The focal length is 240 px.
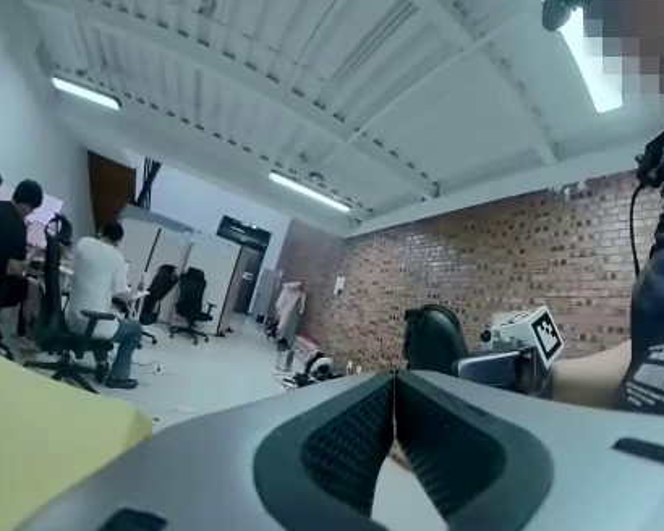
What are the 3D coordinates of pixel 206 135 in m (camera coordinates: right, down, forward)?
(-1.862, -1.793, 3.163)

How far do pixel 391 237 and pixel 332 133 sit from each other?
1.695 metres

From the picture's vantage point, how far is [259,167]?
3.519 meters

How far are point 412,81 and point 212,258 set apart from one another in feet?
13.851

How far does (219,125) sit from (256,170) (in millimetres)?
837

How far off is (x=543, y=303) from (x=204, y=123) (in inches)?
167.23

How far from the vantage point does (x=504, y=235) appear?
179.2cm

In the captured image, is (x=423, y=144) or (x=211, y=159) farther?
(x=211, y=159)

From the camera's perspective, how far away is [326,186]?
12.520 ft

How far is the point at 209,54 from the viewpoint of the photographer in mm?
1697

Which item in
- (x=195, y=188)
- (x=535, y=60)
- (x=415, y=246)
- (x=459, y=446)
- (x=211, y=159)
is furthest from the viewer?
(x=195, y=188)

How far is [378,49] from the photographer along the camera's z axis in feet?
4.450

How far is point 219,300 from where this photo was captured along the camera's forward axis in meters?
4.475

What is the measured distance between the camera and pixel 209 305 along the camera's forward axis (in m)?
4.175

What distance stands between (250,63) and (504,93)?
2.128 metres

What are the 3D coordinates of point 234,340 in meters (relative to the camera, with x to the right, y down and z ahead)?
(-1.868, 1.412, 4.576)

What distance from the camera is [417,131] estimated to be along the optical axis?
2053 millimetres

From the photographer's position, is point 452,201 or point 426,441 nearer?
point 426,441

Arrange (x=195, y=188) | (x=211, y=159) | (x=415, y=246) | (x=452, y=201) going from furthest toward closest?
(x=195, y=188) → (x=211, y=159) → (x=415, y=246) → (x=452, y=201)

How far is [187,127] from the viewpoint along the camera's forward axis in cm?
303.9

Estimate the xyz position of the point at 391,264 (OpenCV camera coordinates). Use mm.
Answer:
(784, -6, 3193)

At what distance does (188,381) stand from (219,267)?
249.0 cm

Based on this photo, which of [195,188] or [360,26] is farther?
[195,188]
